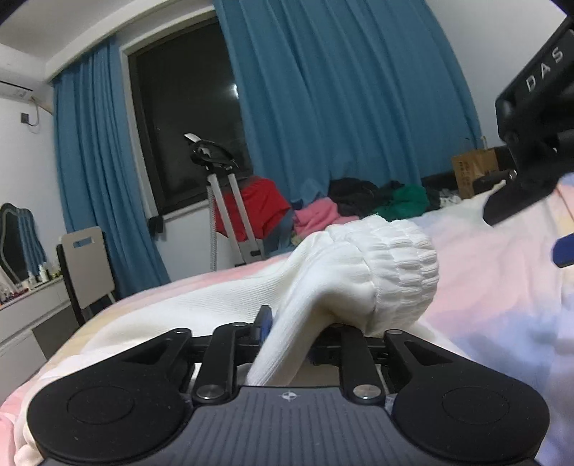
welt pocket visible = false
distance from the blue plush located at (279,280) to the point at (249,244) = no blue plush in this image
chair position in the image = (86,269)
